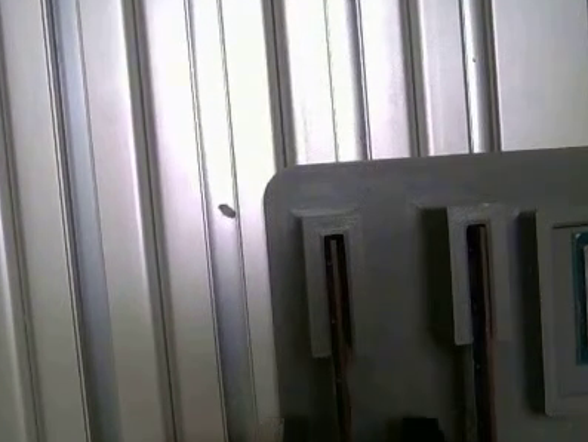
<question>Estimate the camera's range to the gray tray located at 428,200.</question>
<answer>165 mm or so.</answer>
<question>Please estimate how far the gray tray located at 428,200 lies from the ram located at 338,328.</question>
<answer>Straight line: 44 mm.</answer>
<question>What depth would a depth sensor at the camera report for the ram located at 338,328?</question>
<answer>160 mm, roughly.</answer>
<question>How far away from the viewer does point 126,332 sit?</question>
<answer>Looks like 170 mm.</answer>
<question>Point 547,227 is how far from the camera?</question>
<answer>That's 159 mm.</answer>
<question>Give me the range from the camera to point 179,377.</question>
<answer>Roughly 170 mm from the viewpoint.</answer>
<question>Please report the distance between the lens and point 64,319.</question>
<answer>Close to 169 mm.</answer>
